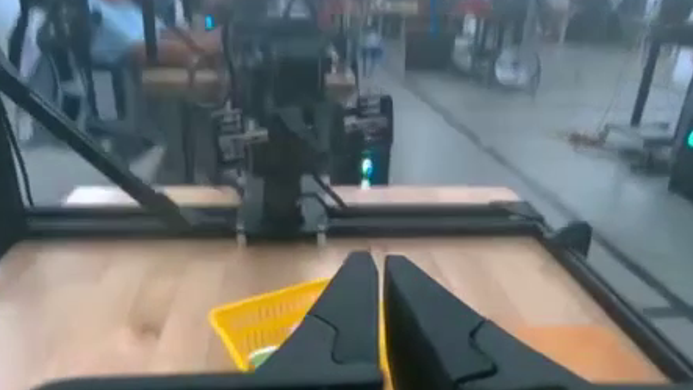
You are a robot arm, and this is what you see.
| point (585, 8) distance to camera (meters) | 4.80 |
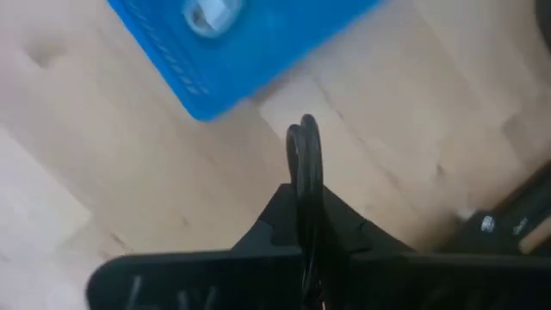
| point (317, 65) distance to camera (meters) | 0.20 |
